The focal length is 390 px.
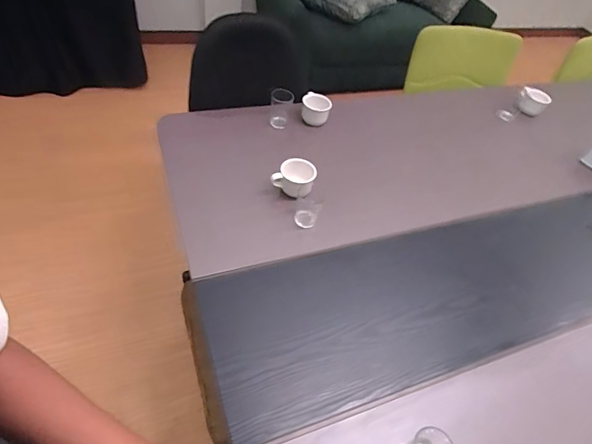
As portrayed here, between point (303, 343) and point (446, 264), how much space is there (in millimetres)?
414

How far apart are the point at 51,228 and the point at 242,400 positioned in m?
1.447

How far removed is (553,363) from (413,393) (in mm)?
338

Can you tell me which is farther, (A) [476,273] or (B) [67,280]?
(B) [67,280]

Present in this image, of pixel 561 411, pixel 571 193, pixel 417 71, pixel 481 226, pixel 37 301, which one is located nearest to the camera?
pixel 561 411

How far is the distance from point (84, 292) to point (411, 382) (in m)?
1.375

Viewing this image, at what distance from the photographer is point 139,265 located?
1699 mm

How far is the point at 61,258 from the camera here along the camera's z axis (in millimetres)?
1659

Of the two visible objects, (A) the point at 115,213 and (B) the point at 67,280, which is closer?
(B) the point at 67,280

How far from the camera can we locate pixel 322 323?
0.813 meters

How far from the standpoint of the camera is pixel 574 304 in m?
0.940

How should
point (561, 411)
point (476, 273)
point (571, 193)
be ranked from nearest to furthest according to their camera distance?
point (561, 411)
point (476, 273)
point (571, 193)

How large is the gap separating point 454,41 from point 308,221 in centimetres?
120.4

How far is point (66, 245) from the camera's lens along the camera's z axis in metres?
1.698

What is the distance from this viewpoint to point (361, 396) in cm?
73.1

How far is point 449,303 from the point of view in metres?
0.890

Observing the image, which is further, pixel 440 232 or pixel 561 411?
pixel 440 232

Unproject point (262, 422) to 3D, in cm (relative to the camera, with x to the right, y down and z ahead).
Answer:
(-5.8, 34.8, 68.0)

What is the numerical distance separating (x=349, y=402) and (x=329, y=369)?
0.223 ft

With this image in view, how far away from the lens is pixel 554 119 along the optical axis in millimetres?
1510

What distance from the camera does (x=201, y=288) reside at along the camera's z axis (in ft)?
2.678

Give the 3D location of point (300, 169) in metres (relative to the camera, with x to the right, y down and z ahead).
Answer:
(0.013, -0.135, 1.008)

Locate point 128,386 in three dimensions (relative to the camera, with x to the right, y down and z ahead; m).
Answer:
(-0.577, 0.565, 1.348)
